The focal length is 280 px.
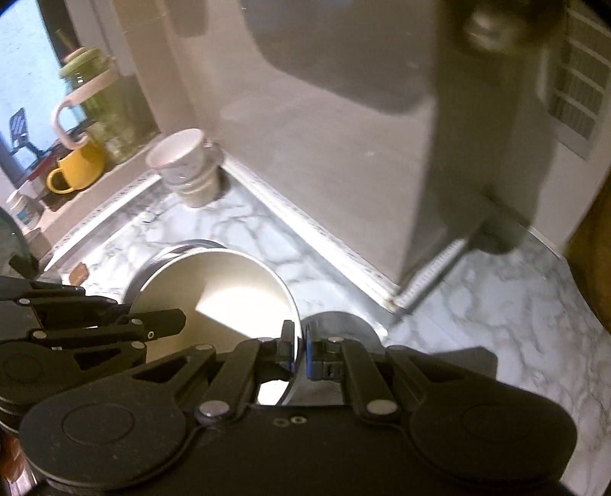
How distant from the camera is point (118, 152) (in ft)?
1.45

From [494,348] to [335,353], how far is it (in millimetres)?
317

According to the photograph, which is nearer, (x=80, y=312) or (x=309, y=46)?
(x=80, y=312)

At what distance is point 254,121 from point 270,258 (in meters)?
0.20

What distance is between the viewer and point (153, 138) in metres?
0.49

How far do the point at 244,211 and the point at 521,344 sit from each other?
19.46 inches

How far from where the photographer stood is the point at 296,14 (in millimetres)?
149

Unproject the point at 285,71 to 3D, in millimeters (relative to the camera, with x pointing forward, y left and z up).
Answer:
(208, 14, 163)

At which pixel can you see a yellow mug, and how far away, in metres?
(78, 168), 0.398 metres

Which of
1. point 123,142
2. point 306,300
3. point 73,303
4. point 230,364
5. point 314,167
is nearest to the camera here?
point 230,364

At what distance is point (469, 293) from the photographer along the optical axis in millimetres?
345

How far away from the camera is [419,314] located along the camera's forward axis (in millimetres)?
341

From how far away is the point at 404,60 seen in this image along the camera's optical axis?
0.12 metres

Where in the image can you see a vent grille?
[577,95]

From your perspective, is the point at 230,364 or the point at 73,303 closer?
the point at 230,364

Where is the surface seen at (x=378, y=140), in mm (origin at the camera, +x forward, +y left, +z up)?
(182, -55, 84)

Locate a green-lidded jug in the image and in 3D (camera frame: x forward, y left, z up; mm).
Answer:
(90, 92), at (317, 356, 283)

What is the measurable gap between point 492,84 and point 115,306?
1.053 ft

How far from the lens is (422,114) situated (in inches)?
5.45

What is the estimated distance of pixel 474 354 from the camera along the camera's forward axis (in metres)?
0.30
